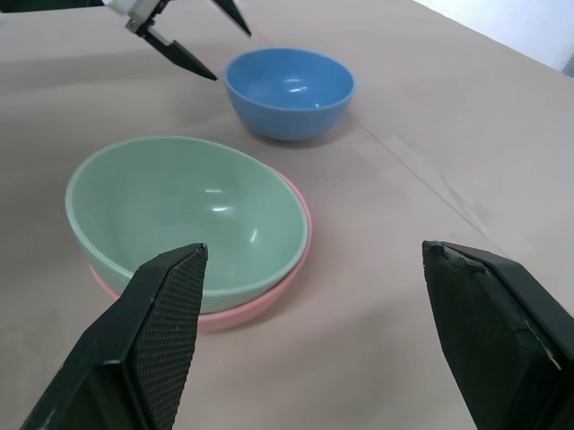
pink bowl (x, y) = [256, 308]
